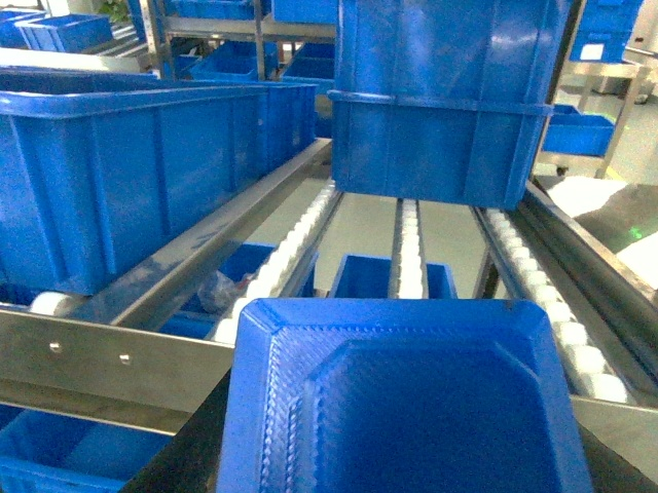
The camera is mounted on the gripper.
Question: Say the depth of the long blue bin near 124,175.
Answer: about 37.5cm

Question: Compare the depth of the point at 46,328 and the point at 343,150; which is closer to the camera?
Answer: the point at 46,328

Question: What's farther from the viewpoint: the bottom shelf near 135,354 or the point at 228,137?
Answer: the point at 228,137

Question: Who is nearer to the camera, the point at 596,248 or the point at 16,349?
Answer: the point at 16,349

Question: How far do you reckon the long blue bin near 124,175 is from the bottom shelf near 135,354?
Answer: about 16.8cm

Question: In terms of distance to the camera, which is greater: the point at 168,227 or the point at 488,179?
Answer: the point at 488,179

